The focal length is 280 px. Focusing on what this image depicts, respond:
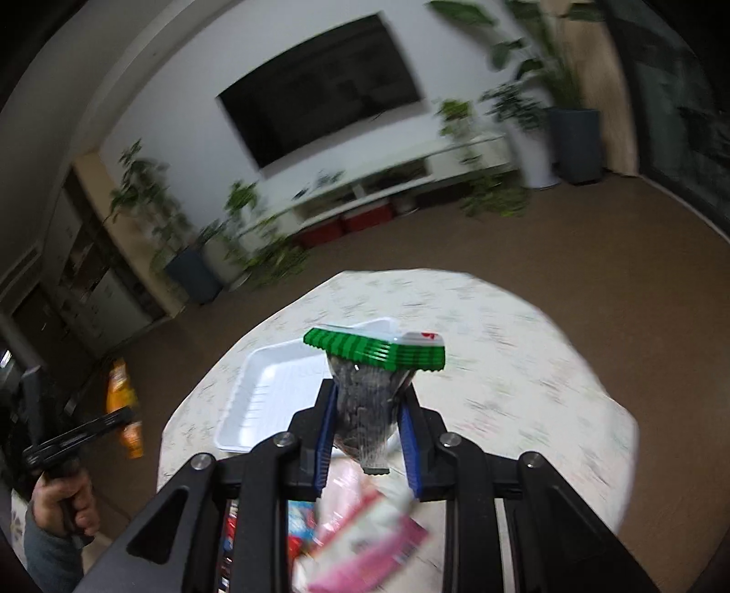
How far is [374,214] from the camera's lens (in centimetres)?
196.0

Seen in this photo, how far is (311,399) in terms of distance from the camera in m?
0.379

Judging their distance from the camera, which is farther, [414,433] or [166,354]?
[166,354]

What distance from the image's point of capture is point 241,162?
187.1 centimetres

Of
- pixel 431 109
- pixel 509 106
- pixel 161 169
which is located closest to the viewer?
pixel 509 106

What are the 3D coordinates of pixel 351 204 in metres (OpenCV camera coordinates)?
(-0.102, -0.807, 1.874)

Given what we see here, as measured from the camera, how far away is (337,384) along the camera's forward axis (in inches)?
4.22

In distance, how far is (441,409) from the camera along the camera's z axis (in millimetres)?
291

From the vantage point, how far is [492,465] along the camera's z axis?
0.067 m

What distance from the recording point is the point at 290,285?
185.5 centimetres

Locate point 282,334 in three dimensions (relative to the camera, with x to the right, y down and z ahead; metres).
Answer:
(-0.166, 0.034, 0.540)

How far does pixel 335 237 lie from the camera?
212.6cm

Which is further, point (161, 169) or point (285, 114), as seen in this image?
point (161, 169)

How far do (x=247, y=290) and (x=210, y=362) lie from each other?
762 millimetres

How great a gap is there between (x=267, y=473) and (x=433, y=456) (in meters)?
0.048

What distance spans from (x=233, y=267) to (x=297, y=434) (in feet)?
8.065

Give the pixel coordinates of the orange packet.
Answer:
(121, 388)

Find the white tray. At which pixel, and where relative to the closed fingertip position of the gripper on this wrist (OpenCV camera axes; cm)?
(269, 392), offset (-15.7, 8.6, 29.6)

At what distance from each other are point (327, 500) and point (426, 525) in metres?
0.110
